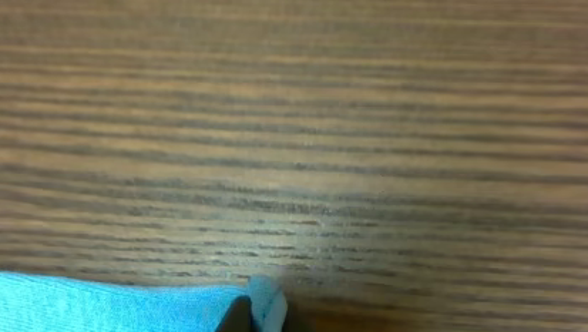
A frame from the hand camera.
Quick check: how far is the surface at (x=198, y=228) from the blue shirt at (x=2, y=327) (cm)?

About 5.1 centimeters.

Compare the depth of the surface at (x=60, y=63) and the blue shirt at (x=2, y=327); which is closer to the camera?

The blue shirt at (x=2, y=327).

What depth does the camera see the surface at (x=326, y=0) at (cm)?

About 13.6 centimeters.

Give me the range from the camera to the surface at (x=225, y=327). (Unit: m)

About 0.078 meters.

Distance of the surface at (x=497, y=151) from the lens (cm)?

About 12.2 centimeters.

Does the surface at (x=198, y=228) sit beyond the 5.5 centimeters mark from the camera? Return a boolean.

True

